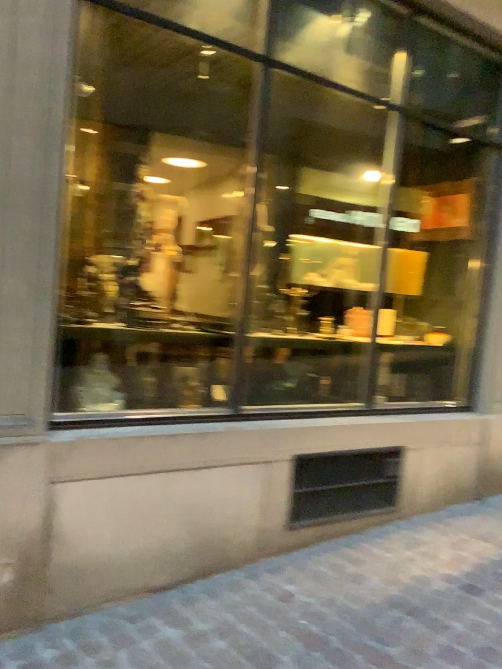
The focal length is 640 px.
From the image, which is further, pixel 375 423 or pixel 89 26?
pixel 375 423

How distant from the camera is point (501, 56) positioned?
133 inches

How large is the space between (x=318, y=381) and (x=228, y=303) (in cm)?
80

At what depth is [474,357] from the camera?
3734 mm

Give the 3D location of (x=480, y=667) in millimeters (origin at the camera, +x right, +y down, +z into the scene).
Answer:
(734, 1064, 2018)

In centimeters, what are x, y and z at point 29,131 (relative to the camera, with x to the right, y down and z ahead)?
(-68, -62, 196)

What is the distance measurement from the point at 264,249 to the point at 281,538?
4.25ft

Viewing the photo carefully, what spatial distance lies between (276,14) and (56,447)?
2.06 metres

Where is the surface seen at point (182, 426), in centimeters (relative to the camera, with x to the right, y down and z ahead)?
(-26, 35, 239)

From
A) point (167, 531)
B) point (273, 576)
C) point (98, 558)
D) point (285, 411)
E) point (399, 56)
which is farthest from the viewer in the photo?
point (399, 56)

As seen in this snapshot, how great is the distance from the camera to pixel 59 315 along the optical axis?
2062mm

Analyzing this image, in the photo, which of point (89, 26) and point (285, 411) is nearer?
point (89, 26)

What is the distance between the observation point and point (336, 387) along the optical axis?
10.4 ft

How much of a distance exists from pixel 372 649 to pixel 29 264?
1.68m

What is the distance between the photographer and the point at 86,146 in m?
2.10

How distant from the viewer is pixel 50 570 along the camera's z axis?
6.92 feet

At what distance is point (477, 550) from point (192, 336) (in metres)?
1.61

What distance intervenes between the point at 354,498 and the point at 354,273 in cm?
116

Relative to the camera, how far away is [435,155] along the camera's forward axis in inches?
156

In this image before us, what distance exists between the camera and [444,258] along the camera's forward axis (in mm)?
3894

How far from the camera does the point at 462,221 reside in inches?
151

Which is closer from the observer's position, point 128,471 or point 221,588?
point 128,471

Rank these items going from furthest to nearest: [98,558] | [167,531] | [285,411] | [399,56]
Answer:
[399,56] > [285,411] > [167,531] > [98,558]
